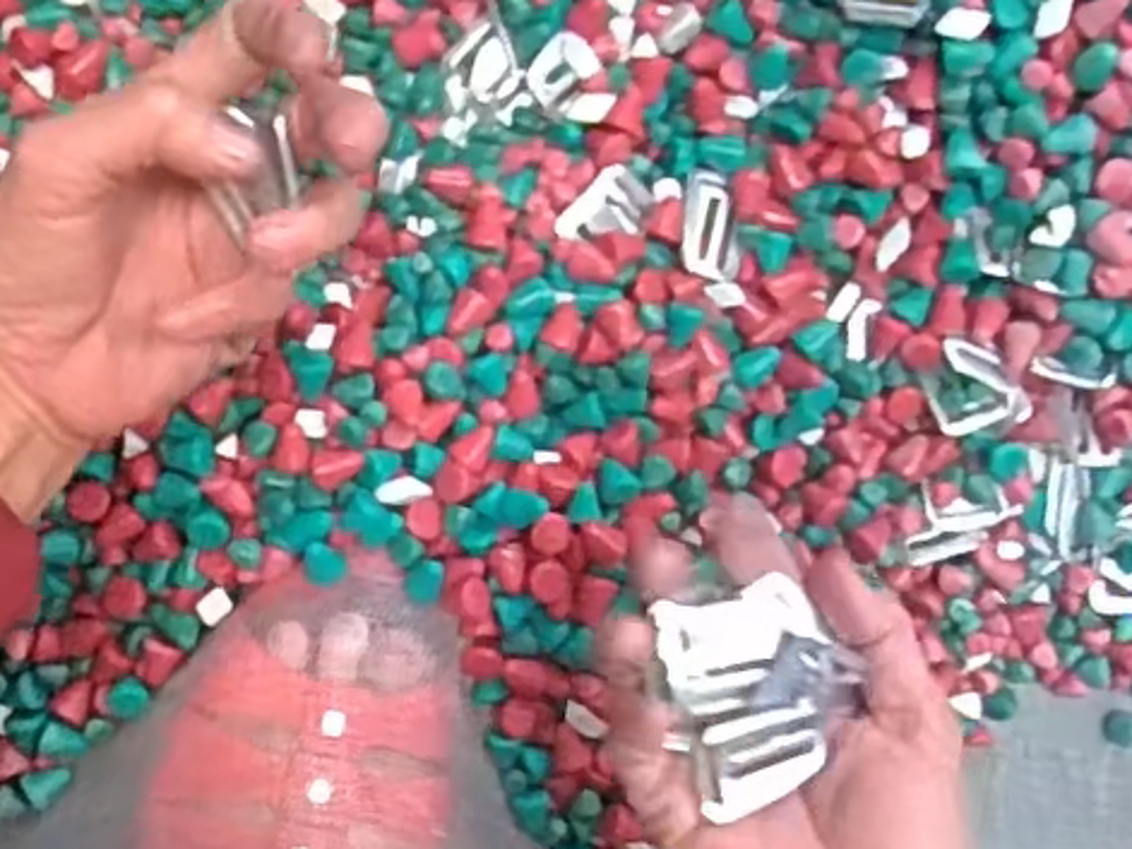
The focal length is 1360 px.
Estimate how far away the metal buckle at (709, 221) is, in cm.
47.7
